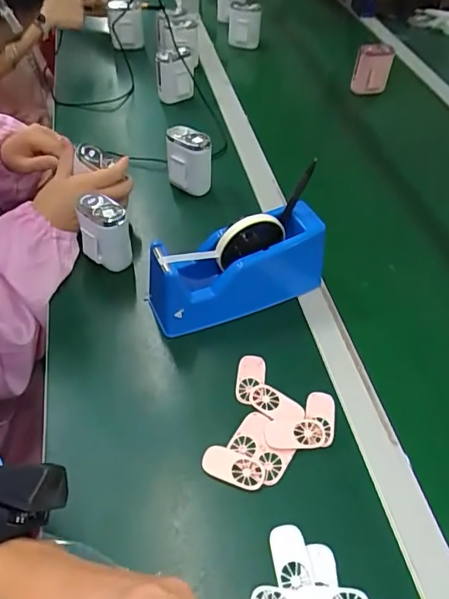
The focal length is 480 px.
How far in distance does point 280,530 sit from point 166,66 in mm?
748

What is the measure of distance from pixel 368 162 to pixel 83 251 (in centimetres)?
67.8

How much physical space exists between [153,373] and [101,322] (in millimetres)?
120

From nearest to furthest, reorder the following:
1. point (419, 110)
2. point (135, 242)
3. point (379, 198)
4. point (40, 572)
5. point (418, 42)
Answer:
point (40, 572)
point (135, 242)
point (419, 110)
point (379, 198)
point (418, 42)

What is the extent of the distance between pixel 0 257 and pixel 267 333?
1.090 feet

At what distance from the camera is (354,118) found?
3.210 feet

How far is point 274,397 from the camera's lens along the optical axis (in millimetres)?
491

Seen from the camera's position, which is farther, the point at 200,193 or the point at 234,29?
the point at 234,29

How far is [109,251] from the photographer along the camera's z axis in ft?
1.939

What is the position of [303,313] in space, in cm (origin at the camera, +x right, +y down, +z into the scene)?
(9.5, 1.7, 57.8)

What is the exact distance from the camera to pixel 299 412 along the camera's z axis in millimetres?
479

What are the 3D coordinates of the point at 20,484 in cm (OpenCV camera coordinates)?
(-13.3, 12.1, 31.2)

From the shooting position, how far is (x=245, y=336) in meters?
0.561

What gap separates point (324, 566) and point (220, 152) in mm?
625

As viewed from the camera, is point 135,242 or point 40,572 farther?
point 135,242

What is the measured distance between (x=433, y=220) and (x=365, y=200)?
0.146 m

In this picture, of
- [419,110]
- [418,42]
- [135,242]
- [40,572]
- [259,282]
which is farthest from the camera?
[418,42]

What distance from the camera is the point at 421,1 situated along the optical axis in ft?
4.173

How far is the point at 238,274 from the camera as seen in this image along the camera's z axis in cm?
51.7

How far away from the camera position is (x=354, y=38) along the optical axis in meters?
1.149

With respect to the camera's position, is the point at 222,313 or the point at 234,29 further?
the point at 234,29

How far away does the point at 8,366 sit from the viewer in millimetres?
589

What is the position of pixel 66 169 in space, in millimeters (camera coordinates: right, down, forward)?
(-202, -167, 610)
